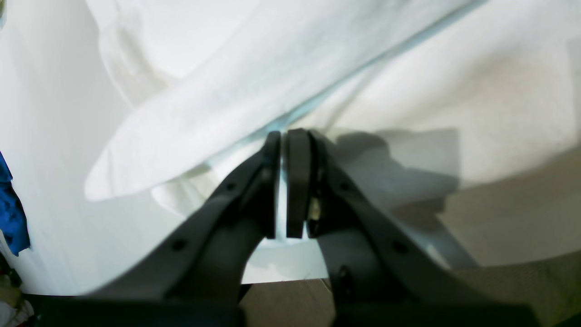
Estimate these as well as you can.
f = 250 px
- farther one between the off-white table located at column 513, row 227 and the spot at column 519, row 14: The off-white table located at column 513, row 227.
- depth reading for the spot at column 560, row 219: 96mm.
- point-to-point distance the off-white table located at column 513, row 227–the white t-shirt located at column 281, row 76: 119mm.
